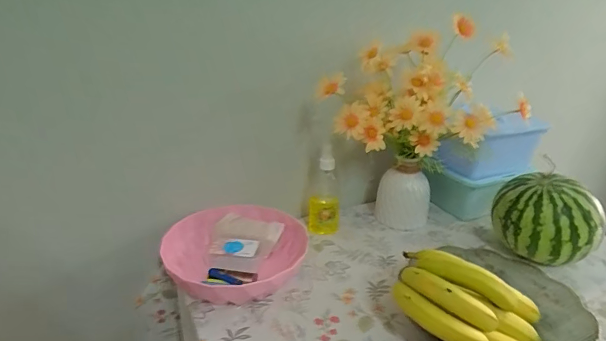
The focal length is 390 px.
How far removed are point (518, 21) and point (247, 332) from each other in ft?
3.595

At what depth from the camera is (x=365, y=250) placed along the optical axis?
733 mm

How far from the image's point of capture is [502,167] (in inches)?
32.94

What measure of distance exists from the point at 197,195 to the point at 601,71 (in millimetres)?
1370

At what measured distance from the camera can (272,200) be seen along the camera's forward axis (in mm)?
783

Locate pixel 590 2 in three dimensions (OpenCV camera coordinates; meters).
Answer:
(0.846, -0.492, 1.138)

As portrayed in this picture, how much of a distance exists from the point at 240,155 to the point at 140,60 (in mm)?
269

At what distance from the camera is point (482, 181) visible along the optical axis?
31.11 inches

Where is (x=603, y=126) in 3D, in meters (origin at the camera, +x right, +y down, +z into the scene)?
(1.071, -0.156, 1.379)

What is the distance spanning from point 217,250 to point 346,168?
333 millimetres

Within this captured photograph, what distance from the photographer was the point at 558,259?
653mm

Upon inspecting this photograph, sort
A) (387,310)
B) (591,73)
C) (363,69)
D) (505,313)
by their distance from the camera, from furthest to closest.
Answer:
1. (591,73)
2. (363,69)
3. (387,310)
4. (505,313)

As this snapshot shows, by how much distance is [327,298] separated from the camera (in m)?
0.606

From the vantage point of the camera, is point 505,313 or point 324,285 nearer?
point 505,313

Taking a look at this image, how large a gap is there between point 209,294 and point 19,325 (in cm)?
42.3

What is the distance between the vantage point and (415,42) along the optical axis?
0.712 metres

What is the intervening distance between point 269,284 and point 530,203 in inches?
18.10

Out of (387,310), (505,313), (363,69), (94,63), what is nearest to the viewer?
(94,63)

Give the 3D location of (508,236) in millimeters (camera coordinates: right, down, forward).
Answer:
(362, 116, 682)

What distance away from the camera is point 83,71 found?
1.562ft

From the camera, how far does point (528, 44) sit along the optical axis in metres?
1.177

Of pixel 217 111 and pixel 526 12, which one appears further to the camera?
pixel 526 12

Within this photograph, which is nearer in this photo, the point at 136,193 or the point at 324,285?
the point at 324,285
